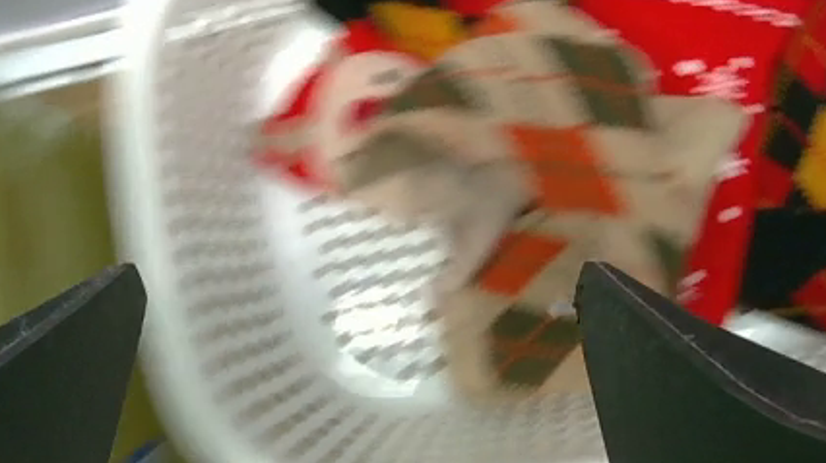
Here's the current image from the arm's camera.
<question>Would nudging the camera rightward bring the beige argyle sock near (538, 128) closer to the middle of the view?
[A] no
[B] yes</question>
<answer>[B] yes</answer>
<question>Once the photo is flipped left to right, which side of the frame holds the beige argyle sock near (538, 128), right or left?
[A] right
[B] left</question>
<answer>[B] left</answer>
